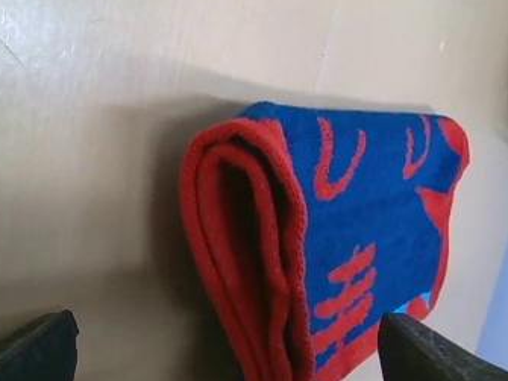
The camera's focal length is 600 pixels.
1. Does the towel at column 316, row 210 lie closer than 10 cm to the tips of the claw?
Yes.
